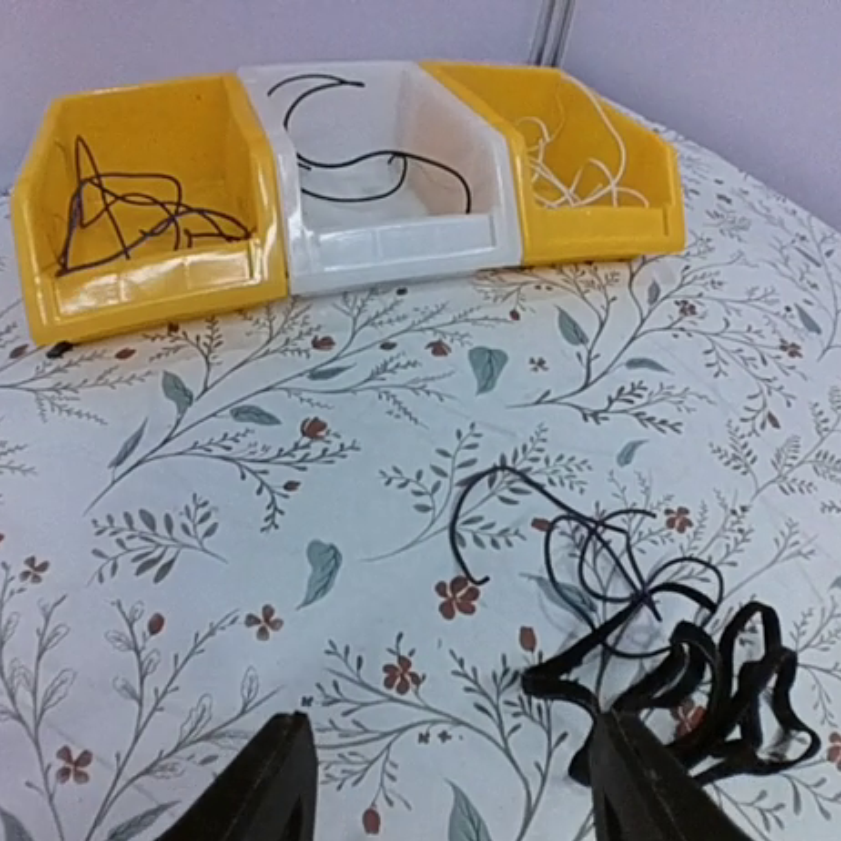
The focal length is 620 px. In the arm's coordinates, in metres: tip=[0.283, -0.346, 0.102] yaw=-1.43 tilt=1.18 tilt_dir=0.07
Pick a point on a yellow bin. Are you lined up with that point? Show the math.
Yellow bin: pixel (190, 128)
Going straight down, the gripper lands at: (402, 806)
Gap right in the image ~ -0.160 m
Gap up in the image ~ 0.336 m
Image right, in the arm's axes = (cos(yaw), sin(yaw)) = (cos(-1.43), sin(-1.43)) = (0.140, -0.990)
Image up, in the arm's axes = (-sin(yaw), cos(yaw)) = (0.990, 0.140)
Move = gap right * image right + gap up * image up = -0.160 * (0.140, -0.990) + 0.336 * (0.990, 0.140) = (0.310, 0.205) m
New position = tip + move = (0.283, -0.346) + (0.310, 0.205) = (0.593, -0.141) m
Distance to move = sqrt(0.310**2 + 0.205**2) = 0.372 m
Lined up (within 0.02 m)? 0.372 >= 0.02, so no
